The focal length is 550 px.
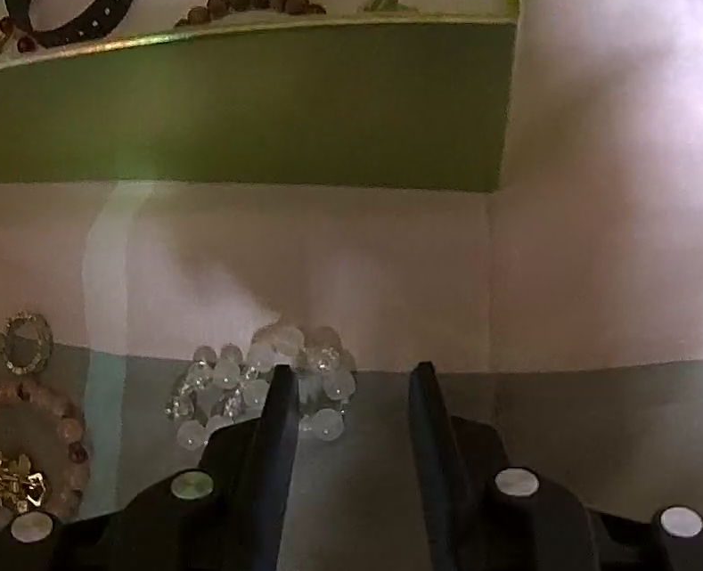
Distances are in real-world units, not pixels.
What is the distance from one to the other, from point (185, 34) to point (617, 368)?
4.92 inches

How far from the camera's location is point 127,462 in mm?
149

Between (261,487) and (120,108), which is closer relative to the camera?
(261,487)

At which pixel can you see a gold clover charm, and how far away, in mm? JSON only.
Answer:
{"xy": [15, 485], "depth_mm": 152}

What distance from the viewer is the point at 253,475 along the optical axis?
87 mm

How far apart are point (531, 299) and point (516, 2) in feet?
0.265

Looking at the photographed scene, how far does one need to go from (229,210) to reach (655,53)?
0.463ft

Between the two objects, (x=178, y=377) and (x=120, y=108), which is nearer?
(x=120, y=108)

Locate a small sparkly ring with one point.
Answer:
[29,344]

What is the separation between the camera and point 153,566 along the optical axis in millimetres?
63

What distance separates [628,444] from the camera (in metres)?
0.124

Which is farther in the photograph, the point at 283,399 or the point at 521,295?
the point at 521,295

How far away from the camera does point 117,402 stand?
0.153m

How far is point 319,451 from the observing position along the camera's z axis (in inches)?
5.49

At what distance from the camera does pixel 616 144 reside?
0.457 feet

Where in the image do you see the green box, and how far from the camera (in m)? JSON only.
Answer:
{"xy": [188, 126], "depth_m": 0.122}

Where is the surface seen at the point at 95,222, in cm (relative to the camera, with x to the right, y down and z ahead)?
(-8.5, -2.0, 16.7)

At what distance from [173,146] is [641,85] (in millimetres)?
136

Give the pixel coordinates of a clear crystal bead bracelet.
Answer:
(224, 384)

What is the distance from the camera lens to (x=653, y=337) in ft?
0.419

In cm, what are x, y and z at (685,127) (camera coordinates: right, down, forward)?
(9.9, -4.5, 13.5)
